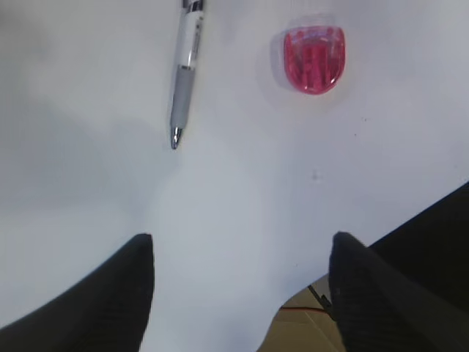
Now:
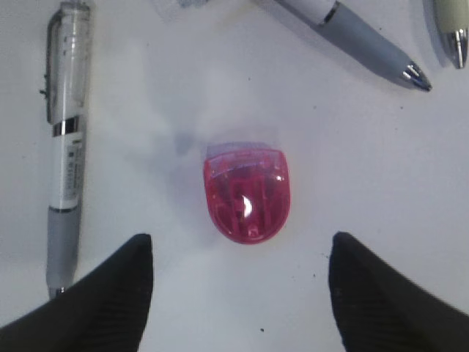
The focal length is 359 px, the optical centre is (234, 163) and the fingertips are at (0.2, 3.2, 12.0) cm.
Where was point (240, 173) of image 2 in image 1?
[310, 41]
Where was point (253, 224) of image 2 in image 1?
[317, 79]
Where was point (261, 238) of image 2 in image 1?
[323, 91]
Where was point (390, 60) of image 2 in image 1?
out of view
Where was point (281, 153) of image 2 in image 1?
[340, 28]
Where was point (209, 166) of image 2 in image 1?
[287, 38]
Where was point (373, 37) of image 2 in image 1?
out of view
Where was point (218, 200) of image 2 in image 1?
[292, 61]
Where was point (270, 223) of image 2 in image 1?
[330, 79]
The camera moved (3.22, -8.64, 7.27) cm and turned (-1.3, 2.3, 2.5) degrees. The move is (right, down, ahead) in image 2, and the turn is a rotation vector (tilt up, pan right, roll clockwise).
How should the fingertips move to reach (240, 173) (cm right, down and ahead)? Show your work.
Same point in image 1: (310, 41)
Lens distortion: small
With the camera's turn undone = (310, 41) rotated by (1.3, -2.3, -2.5) degrees = (290, 30)
Disparity in y = 30 − 173 = -143 px
Pixels from centre = 30 − 163 = -133 px
Depth = (focal length × move down − pixels from centre × move ahead) / disparity = (359 × (-8.64) − (-133) × 7.27) / (-143) = (-3101.76 − (-966.91)) / (-143) = -2134.85 / (-143) = 14.9 cm
Right of the camera = (x − centre x) × depth / focal length = (240 − 234) × 14.9 / 359 = 0.2 cm
Down from the camera = (y − centre y) × depth / focal length = (173 − 163) × 14.9 / 359 = 0.4 cm
From the fingertips = (right, down, depth) − fingertips = (0.2, 0.4, 14.9) − (0.2, 3.2, 12.0) = (0.0, -2.8, 2.9) cm
Would the fingertips close on that exact spot? no
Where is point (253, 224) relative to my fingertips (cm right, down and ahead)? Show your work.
Same point in image 1: (317, 79)
Lens distortion: small
With the camera's turn undone = (317, 79) rotated by (1.3, -2.3, -2.5) degrees = (298, 68)
Disparity in y = 68 − 224 = -156 px
Pixels from centre = 68 − 163 = -95 px
Depth = (focal length × move down − pixels from centre × move ahead) / disparity = (359 × (-8.64) − (-95) × 7.27) / (-156) = (-3101.76 − (-690.65)) / (-156) = -2411.11 / (-156) = 15.5 cm
Right of the camera = (x − centre x) × depth / focal length = (253 − 234) × 15.5 / 359 = 0.8 cm
Down from the camera = (y − centre y) × depth / focal length = (224 − 163) × 15.5 / 359 = 2.6 cm
From the fingertips = (right, down, depth) − fingertips = (0.8, 2.6, 15.5) − (0.2, 3.2, 12.0) = (0.6, -0.6, 3.5) cm
Would the fingertips close on that exact spot? no
